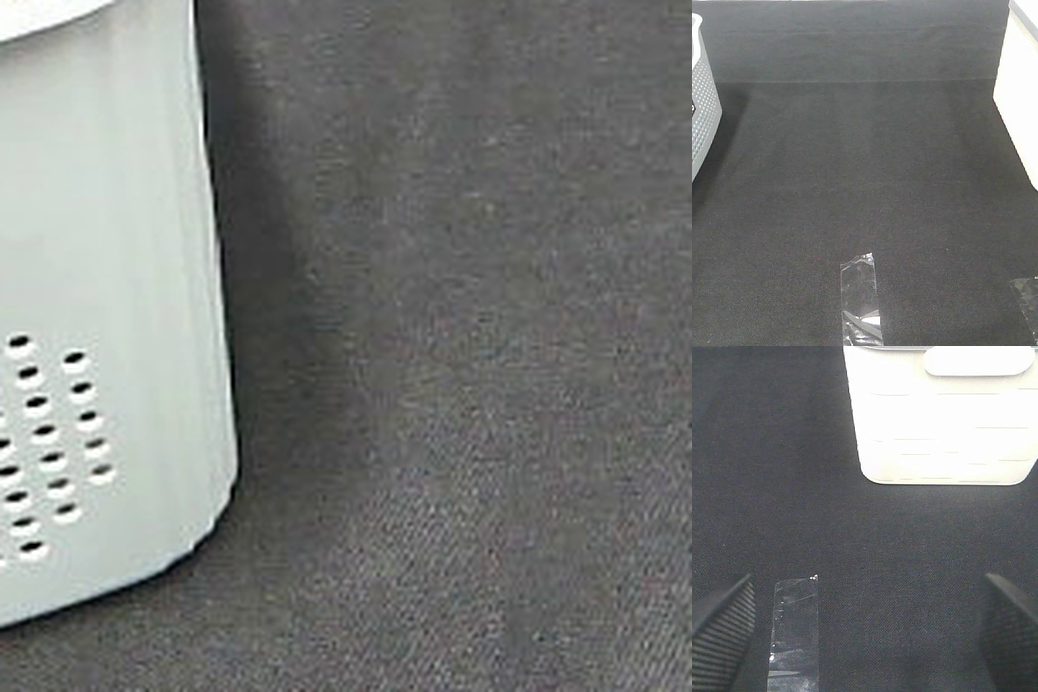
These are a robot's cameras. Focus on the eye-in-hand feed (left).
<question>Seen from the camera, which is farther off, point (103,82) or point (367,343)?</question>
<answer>point (367,343)</answer>
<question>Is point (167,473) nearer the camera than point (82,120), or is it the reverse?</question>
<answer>point (82,120)</answer>
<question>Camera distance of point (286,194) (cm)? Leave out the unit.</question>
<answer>53.2</answer>
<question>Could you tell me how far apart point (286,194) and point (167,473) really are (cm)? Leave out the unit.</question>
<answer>15.2</answer>
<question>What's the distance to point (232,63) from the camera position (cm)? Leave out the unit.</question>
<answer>57.9</answer>
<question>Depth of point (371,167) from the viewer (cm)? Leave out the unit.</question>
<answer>53.9</answer>
